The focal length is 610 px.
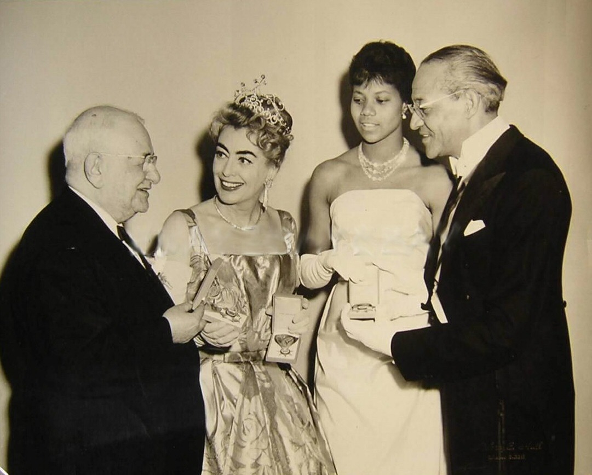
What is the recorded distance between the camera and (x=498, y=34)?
207cm

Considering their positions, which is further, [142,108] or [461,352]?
[142,108]

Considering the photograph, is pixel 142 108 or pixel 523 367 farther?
pixel 142 108

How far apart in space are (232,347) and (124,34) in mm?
1179

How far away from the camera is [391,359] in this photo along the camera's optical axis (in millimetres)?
1947

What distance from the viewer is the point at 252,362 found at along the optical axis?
6.61ft

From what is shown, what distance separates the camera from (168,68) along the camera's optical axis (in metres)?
2.23

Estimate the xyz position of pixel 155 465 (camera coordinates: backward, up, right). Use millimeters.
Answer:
(-1824, -680, -418)

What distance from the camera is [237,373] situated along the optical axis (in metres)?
1.99

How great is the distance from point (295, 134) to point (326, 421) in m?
1.01

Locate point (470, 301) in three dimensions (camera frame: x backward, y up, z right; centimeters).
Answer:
(-176, -18, 50)

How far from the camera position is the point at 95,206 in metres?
1.80

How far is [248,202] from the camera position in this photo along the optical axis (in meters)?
2.04

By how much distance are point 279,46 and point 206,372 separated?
1.15 meters

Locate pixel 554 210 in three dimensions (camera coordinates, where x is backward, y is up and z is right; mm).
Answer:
(-1690, 75, 712)

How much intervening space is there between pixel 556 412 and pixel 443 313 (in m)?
0.44

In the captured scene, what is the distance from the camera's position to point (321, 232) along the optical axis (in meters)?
2.10

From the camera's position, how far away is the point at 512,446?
180 cm

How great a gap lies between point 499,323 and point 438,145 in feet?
1.86

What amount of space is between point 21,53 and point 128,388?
4.06 ft

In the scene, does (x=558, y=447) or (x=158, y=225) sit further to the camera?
(x=158, y=225)
